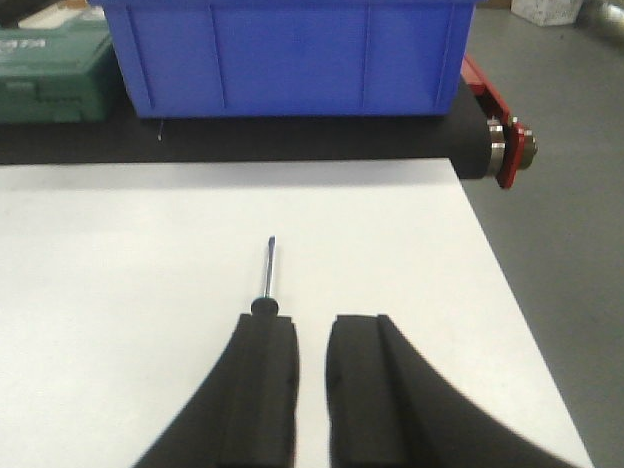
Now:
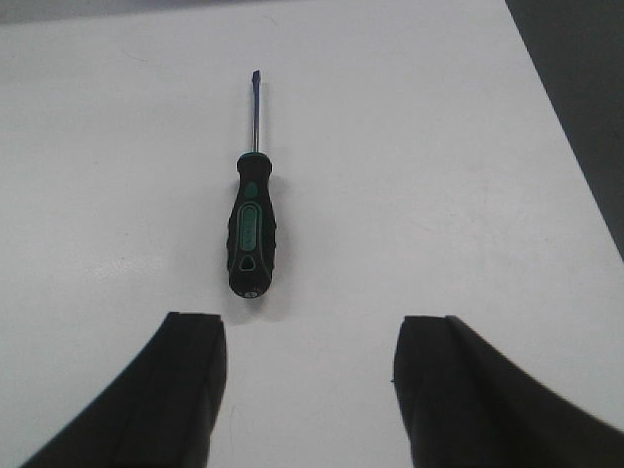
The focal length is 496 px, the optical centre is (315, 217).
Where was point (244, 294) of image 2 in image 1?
hidden
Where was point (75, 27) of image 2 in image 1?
[131, 196]
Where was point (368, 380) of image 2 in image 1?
out of view
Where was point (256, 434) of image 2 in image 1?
out of view
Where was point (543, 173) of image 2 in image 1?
[498, 329]
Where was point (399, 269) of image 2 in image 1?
hidden
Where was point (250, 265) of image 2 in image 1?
hidden
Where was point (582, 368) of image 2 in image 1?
out of view
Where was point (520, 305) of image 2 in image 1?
hidden
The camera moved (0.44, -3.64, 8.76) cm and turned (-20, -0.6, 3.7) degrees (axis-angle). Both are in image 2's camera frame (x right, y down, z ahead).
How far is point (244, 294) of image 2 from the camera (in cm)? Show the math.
Same point in image 1: hidden, so can't triangulate
Estimated depth ≈ 30.3 cm
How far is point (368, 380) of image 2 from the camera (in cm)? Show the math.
Same point in image 1: out of view, so can't triangulate
Estimated depth ≈ 29.0 cm
